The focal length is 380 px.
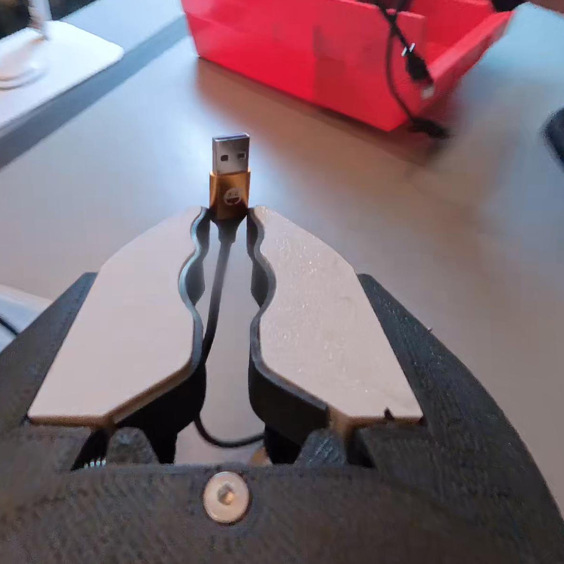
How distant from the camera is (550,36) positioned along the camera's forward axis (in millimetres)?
476

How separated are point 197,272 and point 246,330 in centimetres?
16.8

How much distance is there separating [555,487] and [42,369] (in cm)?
26.3

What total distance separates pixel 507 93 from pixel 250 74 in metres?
0.27

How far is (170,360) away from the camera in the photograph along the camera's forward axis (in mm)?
73

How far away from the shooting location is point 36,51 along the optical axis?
413mm

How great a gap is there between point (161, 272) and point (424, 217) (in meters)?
0.28

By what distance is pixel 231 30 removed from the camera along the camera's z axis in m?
0.37

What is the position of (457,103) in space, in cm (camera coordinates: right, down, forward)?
(17.7, -18.7, 40.3)

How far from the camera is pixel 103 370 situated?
0.226 ft

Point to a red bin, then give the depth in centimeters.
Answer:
[290,38], 33.5 centimeters

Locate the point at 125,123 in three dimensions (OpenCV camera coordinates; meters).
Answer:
(-0.166, -0.168, 0.364)

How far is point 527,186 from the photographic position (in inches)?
13.61

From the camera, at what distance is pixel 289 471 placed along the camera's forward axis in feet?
0.19

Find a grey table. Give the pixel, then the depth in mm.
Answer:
[413,273], 296 mm

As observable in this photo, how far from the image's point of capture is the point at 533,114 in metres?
0.40
